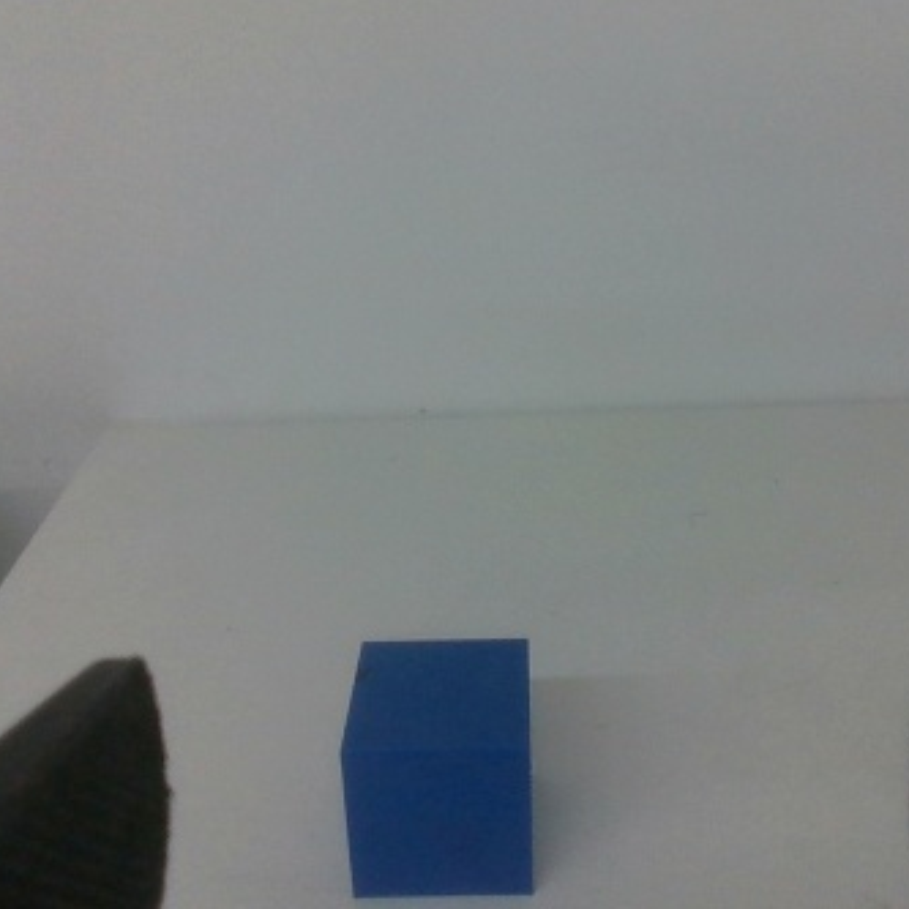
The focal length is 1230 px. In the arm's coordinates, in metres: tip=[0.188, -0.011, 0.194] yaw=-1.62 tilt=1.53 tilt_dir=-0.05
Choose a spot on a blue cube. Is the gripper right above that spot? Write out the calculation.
Blue cube: at (443, 765)
Going straight down, the gripper lands: below the image
Offset right in the image ≈ -0.022 m
Offset up in the image ≈ 0.162 m
Image right, in the arm's axes = (cos(yaw), sin(yaw)) = (cos(-1.62), sin(-1.62)) = (-0.049, -0.999)
Image up, in the arm's axes = (-sin(yaw), cos(yaw)) = (0.999, -0.049)
Move = offset right × image right + offset up × image up = -0.022 × (-0.049, -0.999) + 0.162 × (0.999, -0.049) = (0.163, 0.014) m
Target = tip + move = (0.188, -0.011) + (0.163, 0.014) = (0.351, 0.003) m
Length of the move = √(0.163² + 0.014²) = 0.164 m
Lined up (within 0.02 m)? 0.164 ≥ 0.02, so no
